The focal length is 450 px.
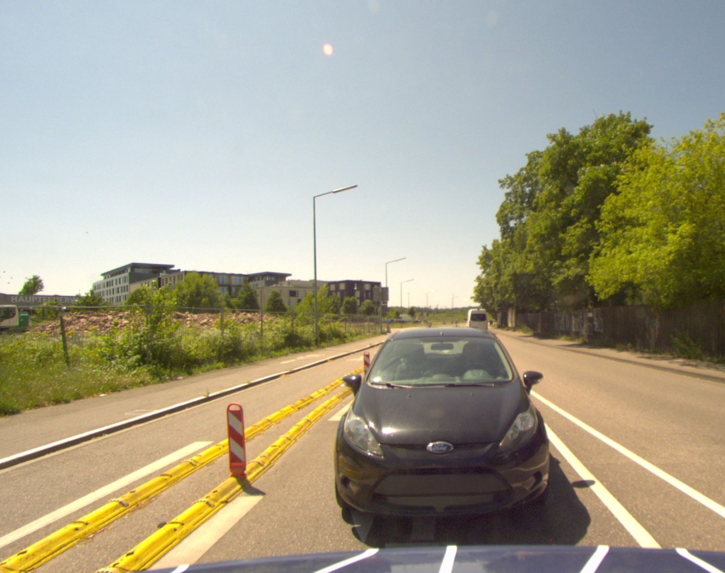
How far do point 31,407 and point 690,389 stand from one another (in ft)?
44.6

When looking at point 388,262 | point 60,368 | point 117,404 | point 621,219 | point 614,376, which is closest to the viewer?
point 117,404

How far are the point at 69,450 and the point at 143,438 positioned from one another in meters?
0.92

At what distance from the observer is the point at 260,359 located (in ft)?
60.3

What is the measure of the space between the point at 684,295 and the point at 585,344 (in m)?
8.85

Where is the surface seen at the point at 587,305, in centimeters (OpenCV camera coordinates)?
(1535, 122, 2784)

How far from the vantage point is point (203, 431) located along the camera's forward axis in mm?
7595

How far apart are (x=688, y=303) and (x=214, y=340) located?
54.9 ft

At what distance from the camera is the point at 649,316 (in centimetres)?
1732

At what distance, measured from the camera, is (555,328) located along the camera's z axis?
2957cm

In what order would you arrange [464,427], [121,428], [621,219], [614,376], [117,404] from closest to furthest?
[464,427] < [121,428] < [117,404] < [614,376] < [621,219]

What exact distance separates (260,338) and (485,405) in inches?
657

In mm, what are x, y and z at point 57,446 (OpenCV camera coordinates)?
(-4022, 2221, 6959)

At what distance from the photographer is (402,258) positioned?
53443 mm

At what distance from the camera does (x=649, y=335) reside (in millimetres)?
17205

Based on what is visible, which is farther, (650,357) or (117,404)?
(650,357)

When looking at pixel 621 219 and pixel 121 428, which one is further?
pixel 621 219

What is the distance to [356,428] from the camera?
132 inches

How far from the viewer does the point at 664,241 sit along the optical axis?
43.4ft

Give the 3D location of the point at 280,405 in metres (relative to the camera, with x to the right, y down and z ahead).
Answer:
(-1.54, 2.45, 9.50)

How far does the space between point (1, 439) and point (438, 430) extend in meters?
7.21

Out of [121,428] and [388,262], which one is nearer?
[121,428]

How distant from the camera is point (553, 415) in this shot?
6.93 meters
